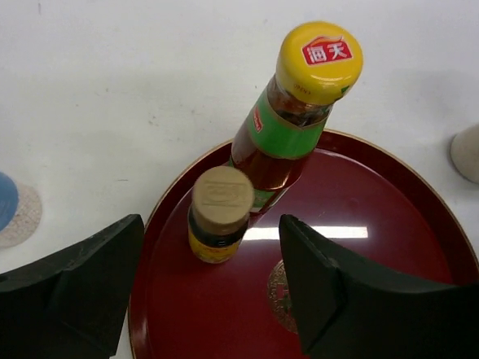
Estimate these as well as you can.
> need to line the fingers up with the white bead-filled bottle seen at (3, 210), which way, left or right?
Left.
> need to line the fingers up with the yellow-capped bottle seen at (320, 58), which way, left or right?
Right.
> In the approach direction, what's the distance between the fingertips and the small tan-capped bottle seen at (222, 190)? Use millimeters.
About 9 millimeters.
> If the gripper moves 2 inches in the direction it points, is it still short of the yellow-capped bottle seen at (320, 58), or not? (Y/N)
N.
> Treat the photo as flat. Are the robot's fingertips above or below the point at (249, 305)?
Above.
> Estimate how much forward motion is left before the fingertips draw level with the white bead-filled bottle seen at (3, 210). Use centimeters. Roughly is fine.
About 5 centimeters.
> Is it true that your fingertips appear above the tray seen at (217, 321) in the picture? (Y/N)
Y.
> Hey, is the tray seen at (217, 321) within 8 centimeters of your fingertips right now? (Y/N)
N.
